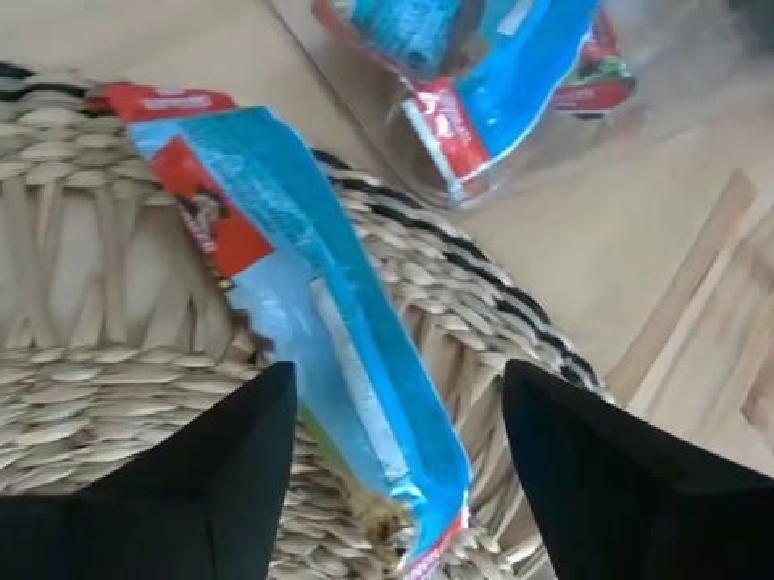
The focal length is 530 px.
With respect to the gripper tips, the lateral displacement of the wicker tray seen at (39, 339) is 3.0in to the left.
